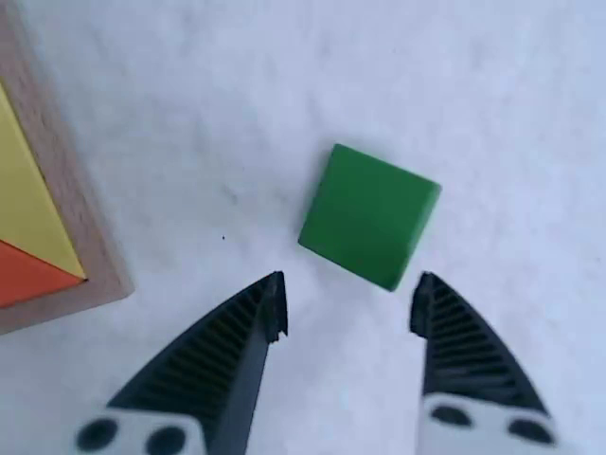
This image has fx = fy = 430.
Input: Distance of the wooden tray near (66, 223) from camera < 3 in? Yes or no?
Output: no
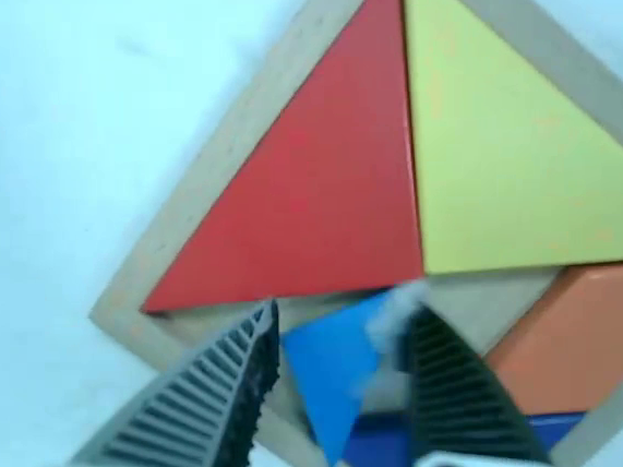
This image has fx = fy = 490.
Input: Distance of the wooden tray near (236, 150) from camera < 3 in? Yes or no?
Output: no
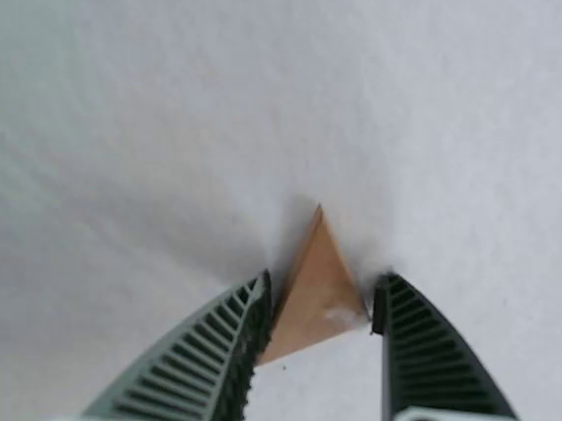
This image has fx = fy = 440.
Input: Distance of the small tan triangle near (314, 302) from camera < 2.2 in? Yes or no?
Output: no
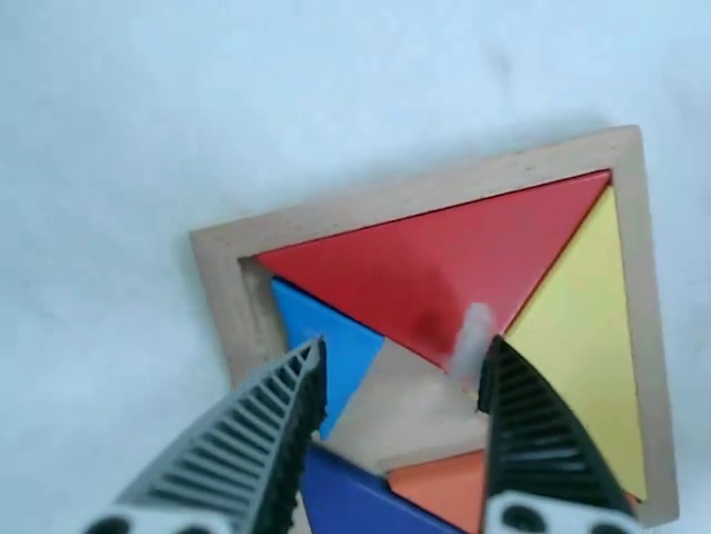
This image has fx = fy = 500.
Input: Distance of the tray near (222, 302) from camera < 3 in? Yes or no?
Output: no
